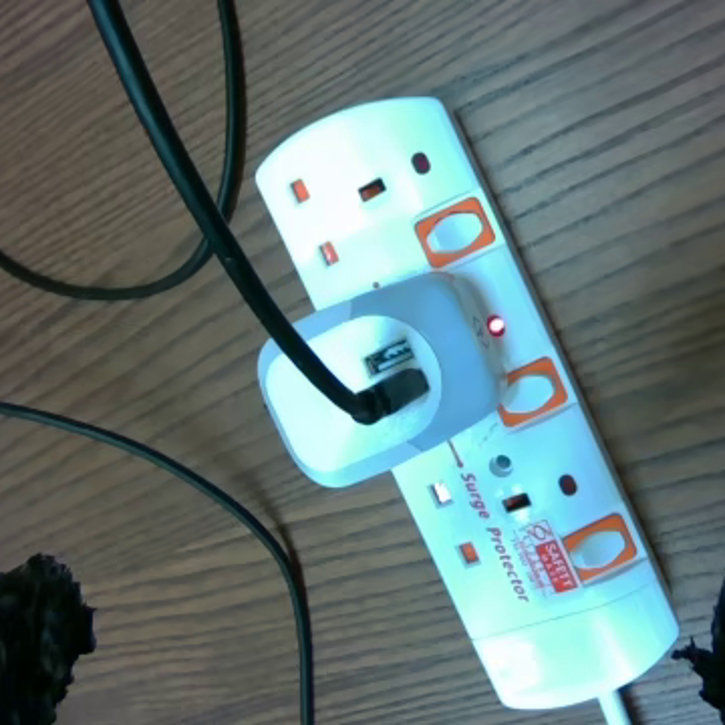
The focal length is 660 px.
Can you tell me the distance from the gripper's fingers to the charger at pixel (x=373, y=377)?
8.8 cm

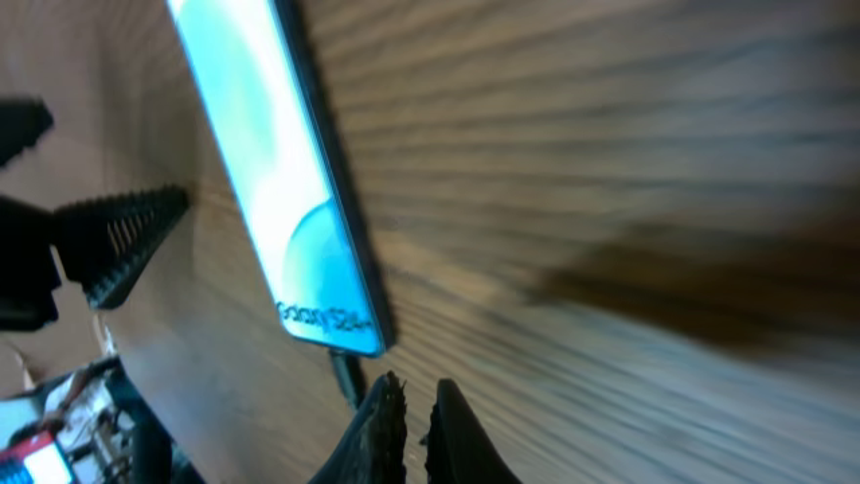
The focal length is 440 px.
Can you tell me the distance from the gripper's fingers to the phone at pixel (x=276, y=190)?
10.1 cm

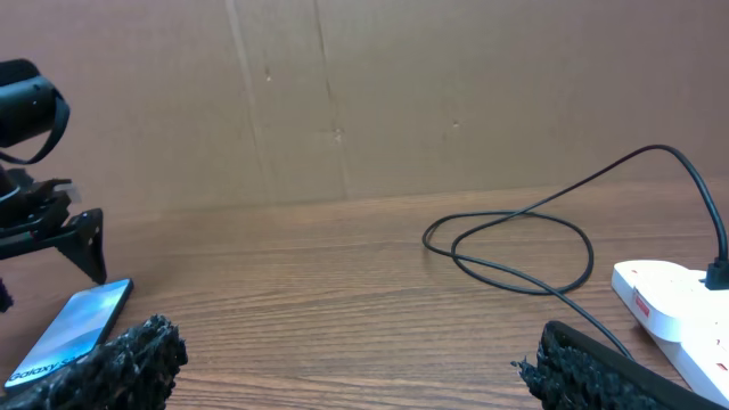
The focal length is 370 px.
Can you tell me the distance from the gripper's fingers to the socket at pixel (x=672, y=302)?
28.8 cm

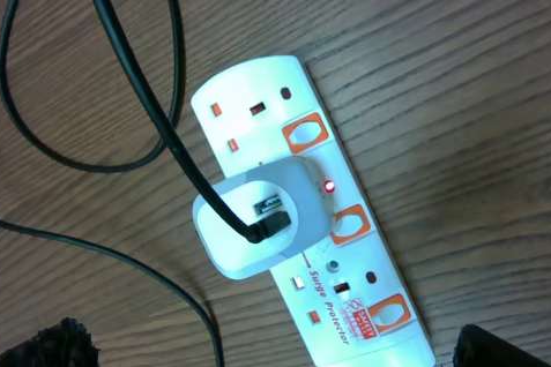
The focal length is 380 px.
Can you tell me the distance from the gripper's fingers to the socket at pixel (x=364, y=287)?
11.8 cm

